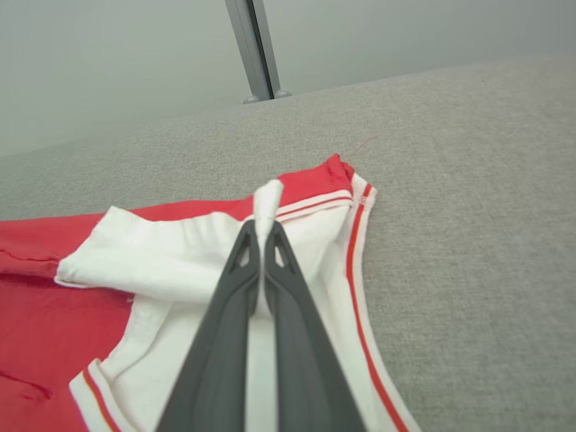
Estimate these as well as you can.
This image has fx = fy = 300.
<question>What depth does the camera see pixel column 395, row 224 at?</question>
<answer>0.178 m</answer>
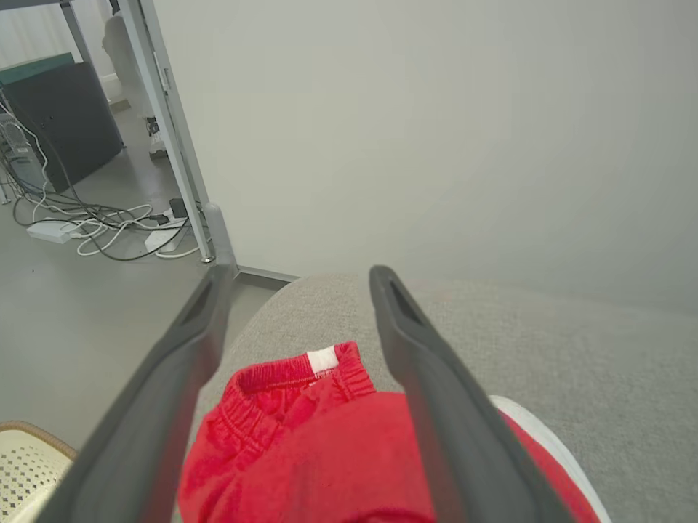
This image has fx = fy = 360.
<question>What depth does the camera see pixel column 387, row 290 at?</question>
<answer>0.094 m</answer>
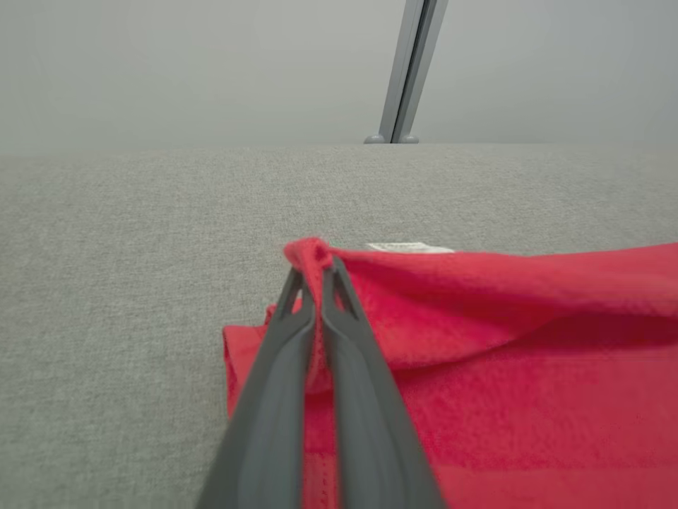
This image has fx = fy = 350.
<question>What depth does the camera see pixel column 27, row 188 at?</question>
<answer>0.238 m</answer>
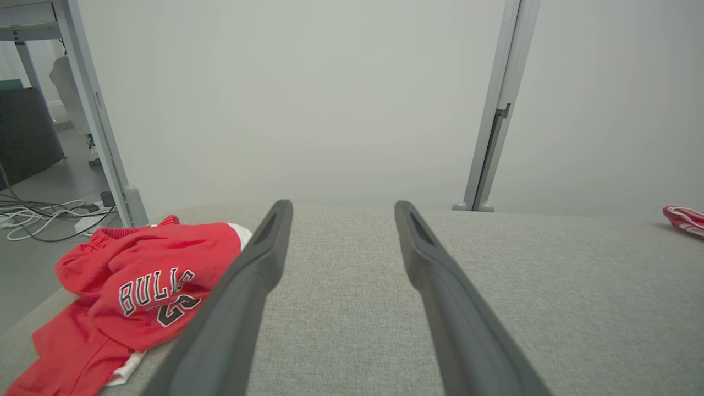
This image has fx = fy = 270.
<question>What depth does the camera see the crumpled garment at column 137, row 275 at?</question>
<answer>0.209 m</answer>
